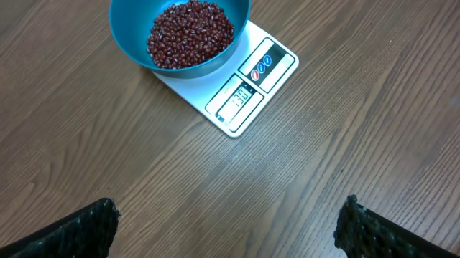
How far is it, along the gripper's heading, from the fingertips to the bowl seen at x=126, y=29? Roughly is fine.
~24 centimetres
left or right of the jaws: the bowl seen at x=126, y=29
Left
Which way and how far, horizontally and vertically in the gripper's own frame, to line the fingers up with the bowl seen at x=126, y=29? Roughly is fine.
13 centimetres to the left and 6 centimetres up
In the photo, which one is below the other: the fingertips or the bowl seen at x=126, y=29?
The fingertips
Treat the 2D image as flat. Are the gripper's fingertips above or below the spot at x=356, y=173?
Below
